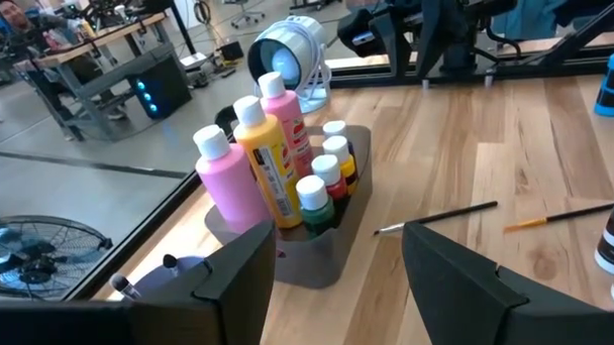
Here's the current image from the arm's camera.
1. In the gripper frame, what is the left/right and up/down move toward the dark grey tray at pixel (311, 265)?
0.9 cm to the left; 12.1 cm down.
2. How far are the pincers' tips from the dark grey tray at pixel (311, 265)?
20.6 cm.
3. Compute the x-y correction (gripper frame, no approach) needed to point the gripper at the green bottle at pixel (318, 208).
0.3 cm to the left; 7.1 cm down.
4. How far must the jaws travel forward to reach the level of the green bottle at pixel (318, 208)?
18.5 cm.
